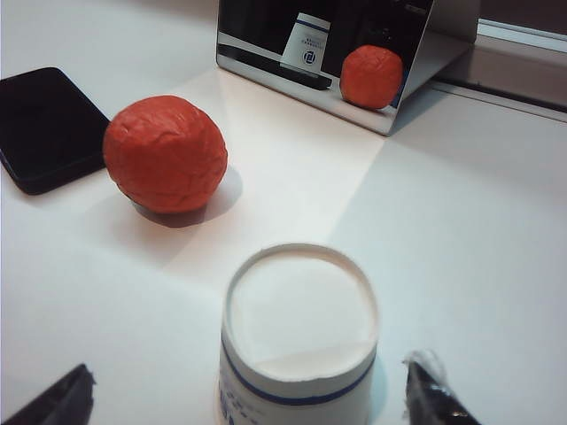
**Question:** Could you check whether the gripper is right or left of the black phone in this image?
A. left
B. right
**Answer:** B.

**Question:** Which vertical direction in the image is the cup from the orange ball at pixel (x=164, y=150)? Pick up or down.
A. down
B. up
**Answer:** A.

**Question:** In the picture, does the cup sit to the left or to the right of the jaws of the gripper?
A. right
B. left
**Answer:** A.

**Question:** Direction in the image for moving the cup to the black phone? Pick up or down.
A. down
B. up
**Answer:** B.

**Question:** Does the orange ball lie to the left of the claw here?
A. No
B. Yes
**Answer:** B.

